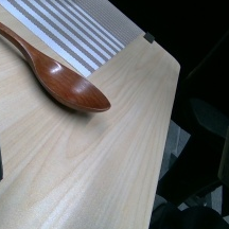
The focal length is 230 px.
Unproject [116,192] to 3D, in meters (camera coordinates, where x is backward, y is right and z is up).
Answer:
(-0.148, 0.001, -0.050)

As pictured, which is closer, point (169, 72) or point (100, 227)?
point (100, 227)

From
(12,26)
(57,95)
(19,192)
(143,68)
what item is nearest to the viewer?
(19,192)

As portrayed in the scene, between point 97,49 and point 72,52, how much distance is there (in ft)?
0.168

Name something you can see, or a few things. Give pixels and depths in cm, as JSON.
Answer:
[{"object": "spoon", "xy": [62, 83], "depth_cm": 16.9}]

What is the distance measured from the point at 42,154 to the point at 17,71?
0.070 metres

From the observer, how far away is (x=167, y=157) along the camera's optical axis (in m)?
1.483

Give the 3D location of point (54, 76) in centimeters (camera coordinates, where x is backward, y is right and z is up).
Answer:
(-16.9, -4.5, 2.8)

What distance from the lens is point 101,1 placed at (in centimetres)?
42.6

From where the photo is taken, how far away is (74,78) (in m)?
0.181

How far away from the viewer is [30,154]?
12.6 centimetres

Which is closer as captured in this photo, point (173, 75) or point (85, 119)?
point (85, 119)

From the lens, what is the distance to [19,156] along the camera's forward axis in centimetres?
12.1

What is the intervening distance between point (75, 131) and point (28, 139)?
3.8 centimetres

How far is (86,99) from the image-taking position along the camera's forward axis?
170mm

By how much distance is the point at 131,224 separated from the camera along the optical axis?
139 millimetres

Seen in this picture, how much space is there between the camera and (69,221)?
0.115 m

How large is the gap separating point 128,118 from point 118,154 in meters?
0.051
